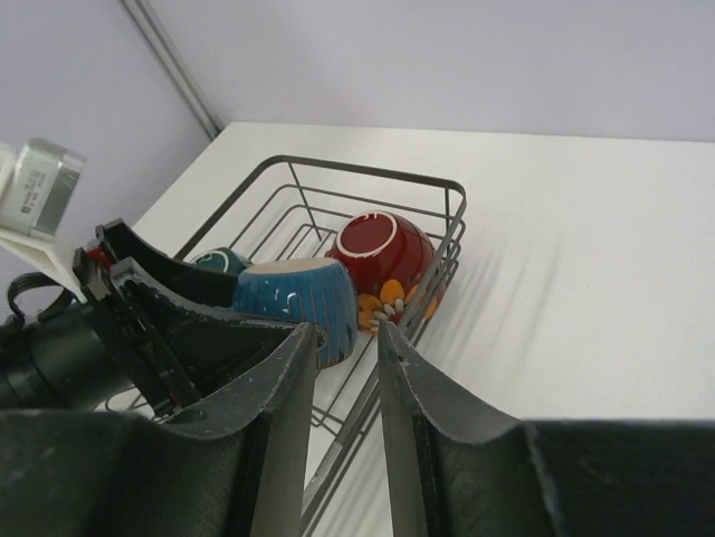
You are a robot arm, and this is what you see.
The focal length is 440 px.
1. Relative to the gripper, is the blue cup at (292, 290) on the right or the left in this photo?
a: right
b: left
b
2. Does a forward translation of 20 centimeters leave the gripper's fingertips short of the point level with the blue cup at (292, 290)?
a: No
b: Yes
a
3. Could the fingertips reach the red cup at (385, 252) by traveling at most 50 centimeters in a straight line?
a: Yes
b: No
a
